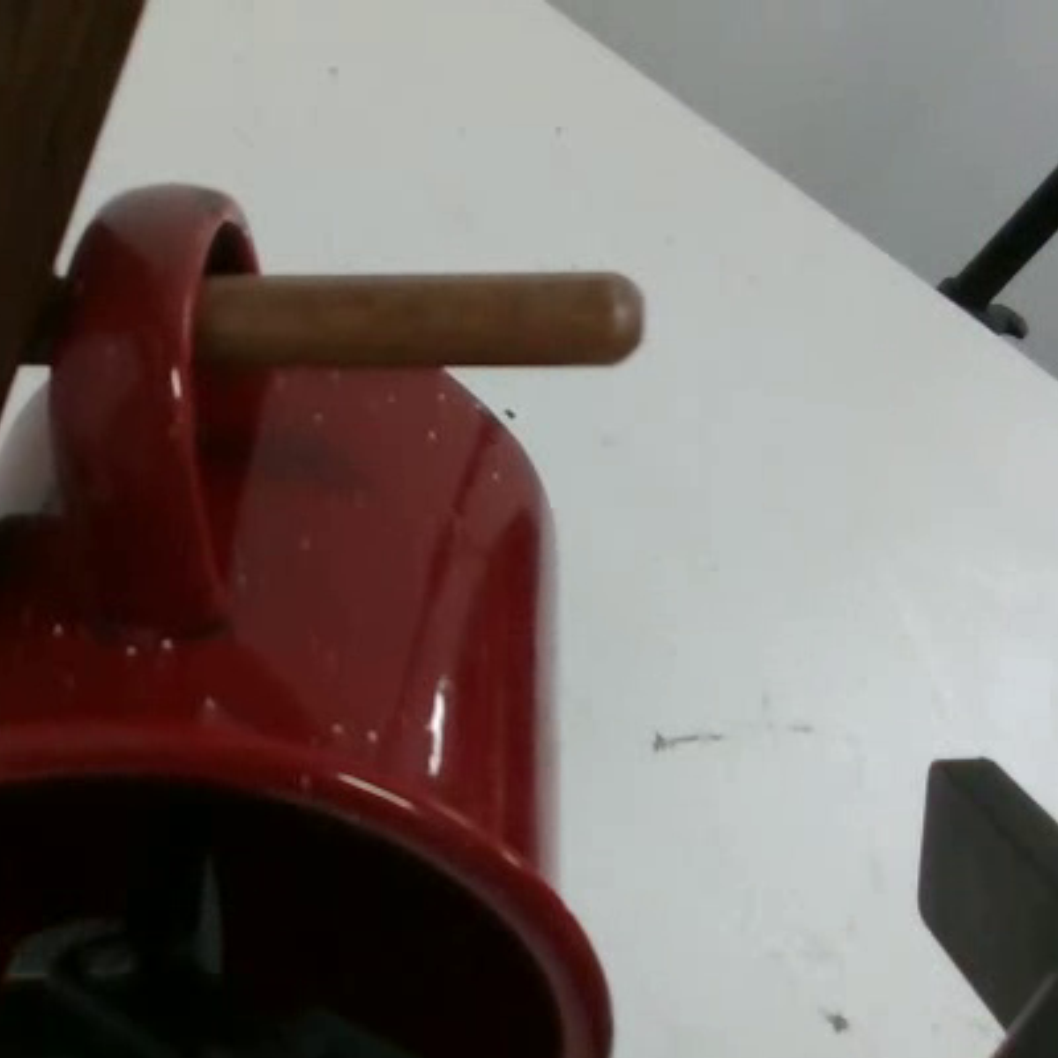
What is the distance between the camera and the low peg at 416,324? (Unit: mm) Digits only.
161
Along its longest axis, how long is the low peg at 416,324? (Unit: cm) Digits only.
4.4
